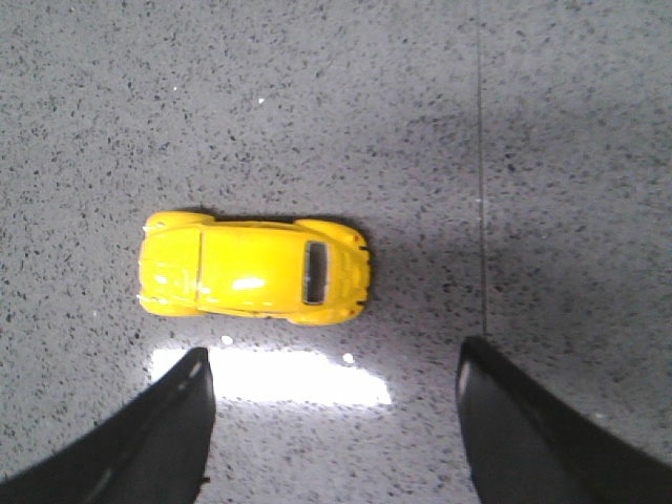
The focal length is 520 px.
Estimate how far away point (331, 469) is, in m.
0.239
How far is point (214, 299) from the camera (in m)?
0.219
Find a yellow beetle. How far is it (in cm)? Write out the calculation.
Pixel: (299, 272)
Opposite edges: (139, 261), (368, 275)
Apparent size = sqrt((368 - 139)^2 + (275 - 261)^2) = 229 px
Physical size: about 10.3 cm
Distance = focal length * physical size / apparent size = 520 * 10.3 / 229 = 23.4 cm
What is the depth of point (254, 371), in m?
0.248
